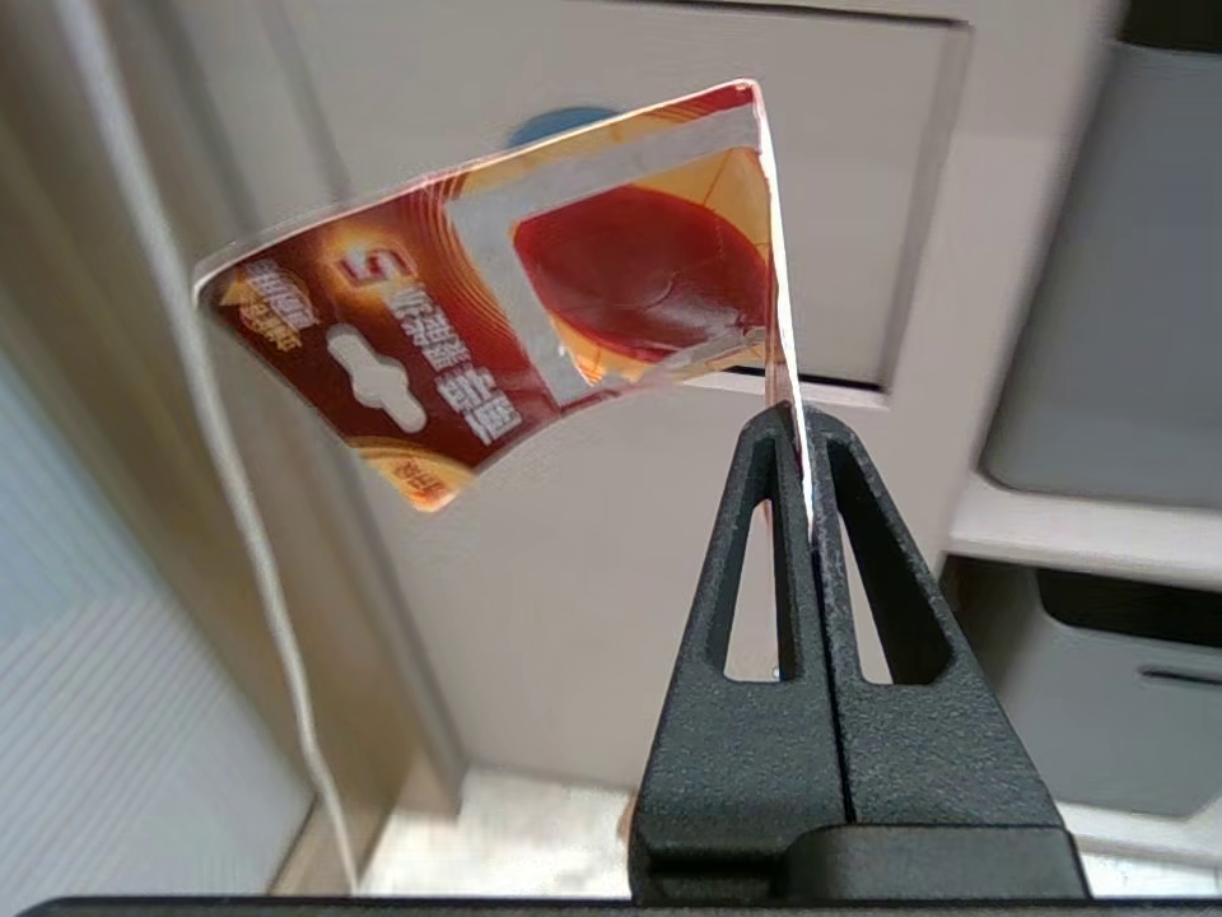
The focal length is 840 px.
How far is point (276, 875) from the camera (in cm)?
70.2
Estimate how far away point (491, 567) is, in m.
0.617
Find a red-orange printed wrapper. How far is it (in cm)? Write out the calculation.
Position in the image: (556, 278)
Edges: (297, 388), (777, 223)
Size in the image = √((777 - 297)² + (388 - 223)²) = 508 px
Real size ≈ 9.7 cm
Depth = focal length · real size / size in the image = 840 · 9.7 / 508 = 16.0 cm
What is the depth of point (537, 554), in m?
0.601
